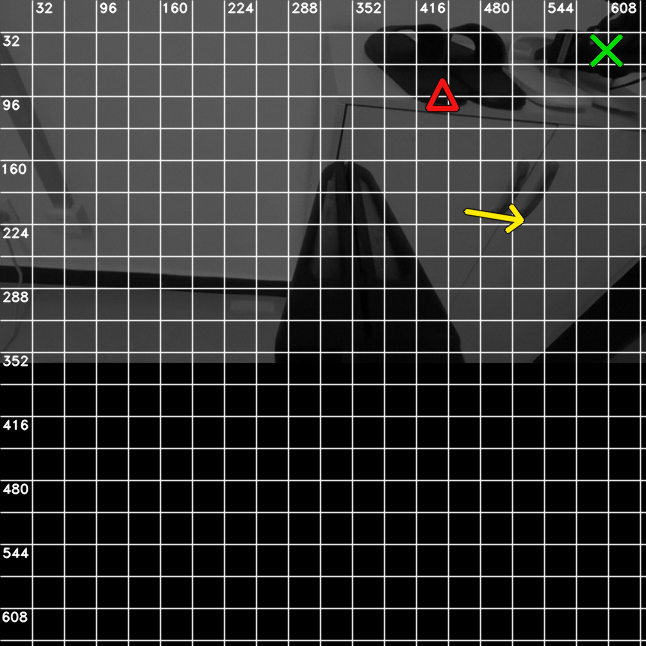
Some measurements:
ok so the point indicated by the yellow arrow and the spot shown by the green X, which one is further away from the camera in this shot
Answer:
point indicated by the yellow arrow
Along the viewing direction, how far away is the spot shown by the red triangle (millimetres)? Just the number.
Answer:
375
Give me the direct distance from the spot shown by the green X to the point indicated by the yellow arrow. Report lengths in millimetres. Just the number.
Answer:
236
